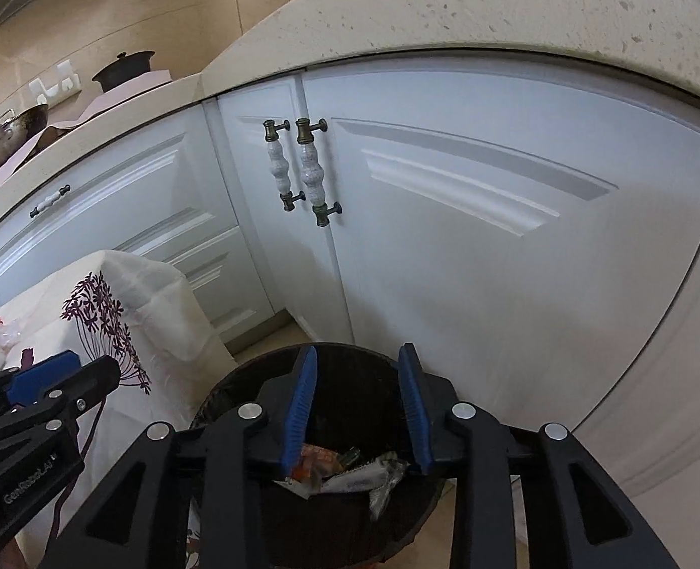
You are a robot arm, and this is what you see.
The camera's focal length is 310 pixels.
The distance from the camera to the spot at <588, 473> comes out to 4.7 cm.
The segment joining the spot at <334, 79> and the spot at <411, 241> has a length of 15.5 cm.
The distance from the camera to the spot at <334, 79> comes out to 22.0 cm.
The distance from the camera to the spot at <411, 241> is 25.4 cm.
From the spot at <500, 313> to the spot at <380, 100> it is 17.6 cm.
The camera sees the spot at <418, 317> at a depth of 30.4 cm.
